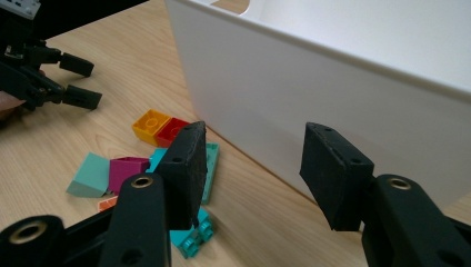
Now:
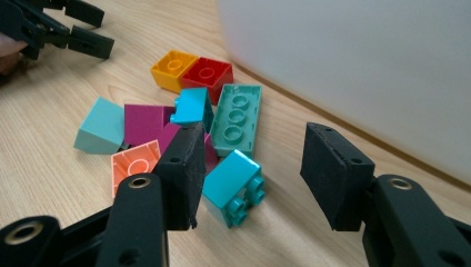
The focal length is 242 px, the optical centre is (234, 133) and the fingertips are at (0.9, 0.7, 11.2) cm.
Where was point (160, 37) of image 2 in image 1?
[142, 90]
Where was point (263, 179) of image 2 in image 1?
[210, 223]
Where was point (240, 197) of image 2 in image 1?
[192, 237]
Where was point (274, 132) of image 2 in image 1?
[226, 182]
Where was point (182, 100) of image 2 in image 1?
[155, 157]
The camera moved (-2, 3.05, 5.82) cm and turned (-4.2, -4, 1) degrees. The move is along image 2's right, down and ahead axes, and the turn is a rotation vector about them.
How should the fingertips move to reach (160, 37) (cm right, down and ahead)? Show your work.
In image 1: (142, 90)
Lens distortion: small
Corrected for the turn = (142, 90) rotated by (4.2, 4, -1) degrees = (159, 74)
Shift in y = 74 - 37 = 37 px
Pixels from centre = 74 - 133 = -59 px
Depth = (focal length * move down - pixels from centre * move ahead) / shift = (242 * 3.05 - (-59) * 5.82) / 37 = (738.1 - (-343.38)) / 37 = 1081.48 / 37 = 29.2 cm
Right of the camera = (x - centre x) * depth / focal length = (160 - 234) * 29.2 / 242 = -8.9 cm
Down from the camera = (y - centre y) * depth / focal length = (37 - 133) * 29.2 / 242 = -11.6 cm
Offset = (right, down, depth) - fingertips = (-8.9, -11.6, 29.2) - (0.9, 0.7, 11.2) = (-9.8, -12.3, 18.0) cm
Would closing now pinch that exact spot? no
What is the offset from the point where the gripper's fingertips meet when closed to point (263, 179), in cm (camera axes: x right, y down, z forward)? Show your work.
In image 1: (210, 223)
Lens distortion: small
Corrected for the turn = (210, 223) rotated by (4.2, 4, -1) degrees = (229, 203)
Shift in x = 229 - 263 = -34 px
Pixels from centre = 229 - 234 = -5 px
Depth = (focal length * move right - pixels from centre * move ahead) / shift = (242 * (-2) - (-5) * 5.82) / (-34) = (-484 - (-29.1)) / (-34) = -454.9 / (-34) = 13.4 cm
Right of the camera = (x - centre x) * depth / focal length = (263 - 234) * 13.4 / 242 = 1.6 cm
Down from the camera = (y - centre y) * depth / focal length = (179 - 133) * 13.4 / 242 = 2.5 cm
Offset = (right, down, depth) - fingertips = (1.6, 2.5, 13.4) - (0.9, 0.7, 11.2) = (0.7, 1.8, 2.2) cm
Would closing now pinch that exact spot? no
